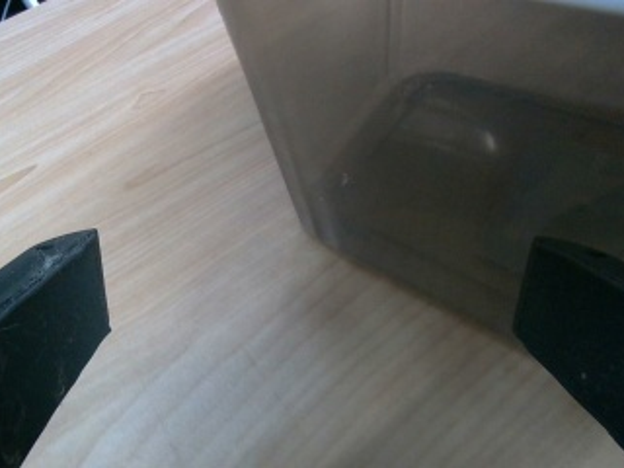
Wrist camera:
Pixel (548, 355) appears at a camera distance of 8.8 cm.
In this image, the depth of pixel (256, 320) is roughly 15.9 cm.
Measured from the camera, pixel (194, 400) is 14.4 cm away.
